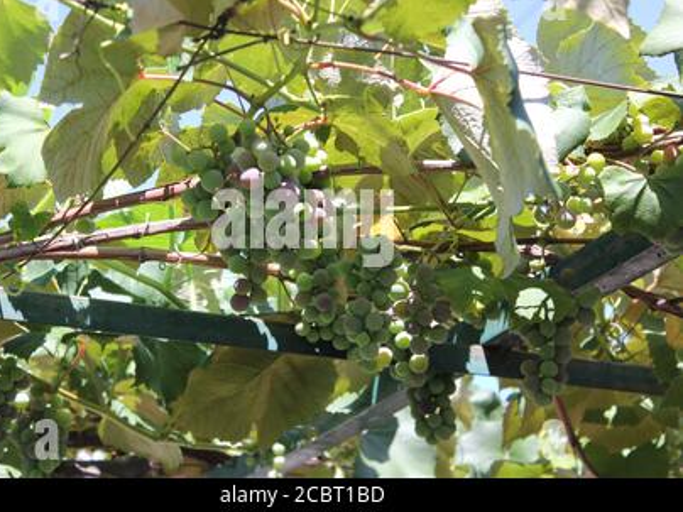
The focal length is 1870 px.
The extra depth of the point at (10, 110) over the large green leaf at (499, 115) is thirty-three centimetres.
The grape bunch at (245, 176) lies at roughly one hundred forty-two centimetres from the camera.
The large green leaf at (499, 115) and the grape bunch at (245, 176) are twenty centimetres apart.
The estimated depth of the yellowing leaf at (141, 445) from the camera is two hundred eleven centimetres.
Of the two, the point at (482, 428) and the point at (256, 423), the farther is the point at (482, 428).
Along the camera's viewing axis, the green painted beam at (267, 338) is one hundred seventy-five centimetres out.
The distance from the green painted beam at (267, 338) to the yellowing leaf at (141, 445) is forty-one centimetres.
